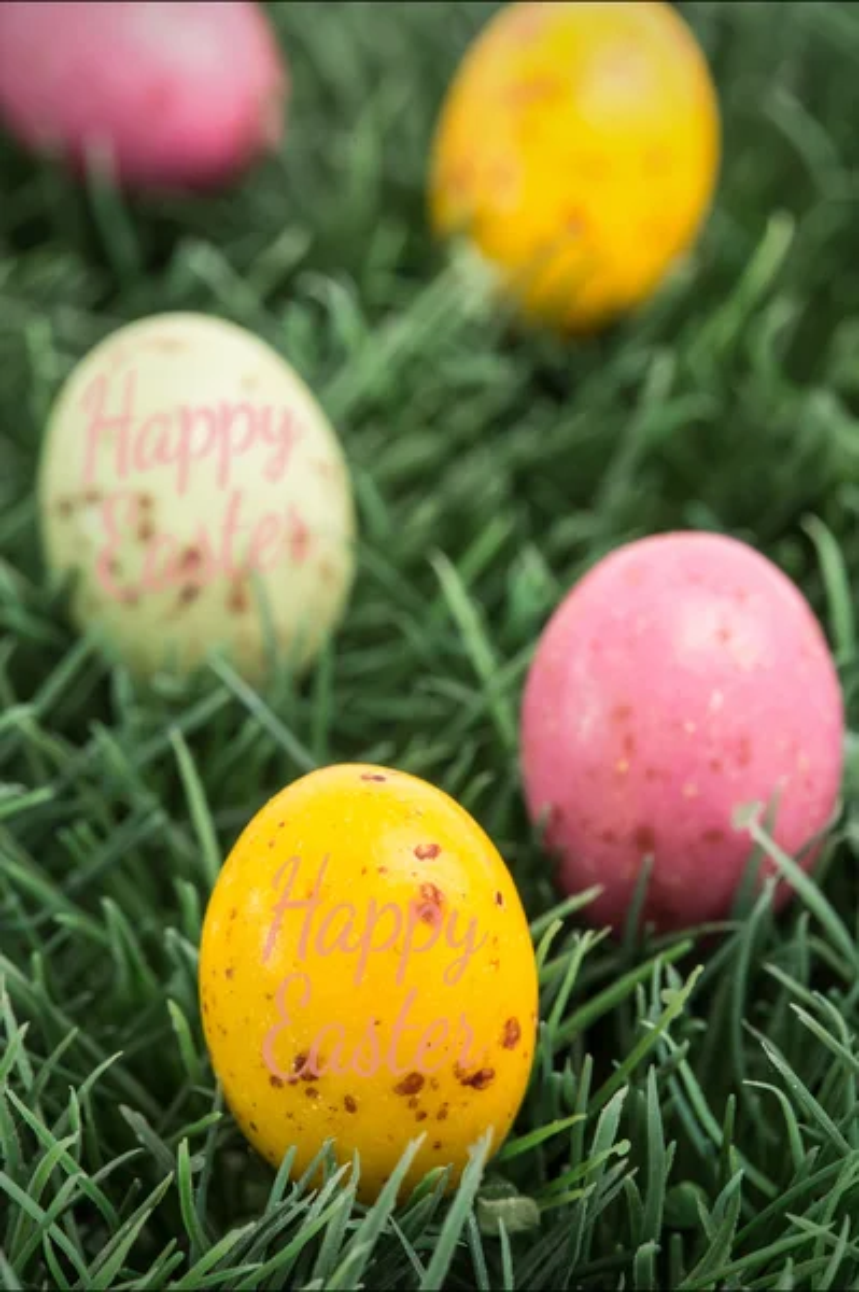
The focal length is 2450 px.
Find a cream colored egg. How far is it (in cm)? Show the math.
Pixel: (199, 500)
Edge pixels: (130, 328), (263, 672)
Apparent size = √((263 − 130)² + (672 − 328)²) = 369 px
Actual size ≈ 3.3 cm
Distance = focal length × actual size / apparent size = 2450 × 3.3 / 369 = 21.9 cm
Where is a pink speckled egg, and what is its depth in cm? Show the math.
Pixel: (677, 724)
Edge pixels: (616, 927), (720, 539)
Apparent size = √((720 − 616)² + (927 − 539)²) = 402 px
Actual size ≈ 3.2 cm
Distance = focal length × actual size / apparent size = 2450 × 3.2 / 402 = 19.5 cm
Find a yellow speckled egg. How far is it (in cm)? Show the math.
Pixel: (369, 976)
Edge pixels: (343, 765), (382, 1187)
Apparent size = √((382 − 343)² + (1187 − 765)²) = 424 px
Actual size ≈ 3.0 cm
Distance = focal length × actual size / apparent size = 2450 × 3.0 / 424 = 17.3 cm
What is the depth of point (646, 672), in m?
0.194
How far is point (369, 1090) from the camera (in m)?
0.172
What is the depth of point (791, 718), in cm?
19.6
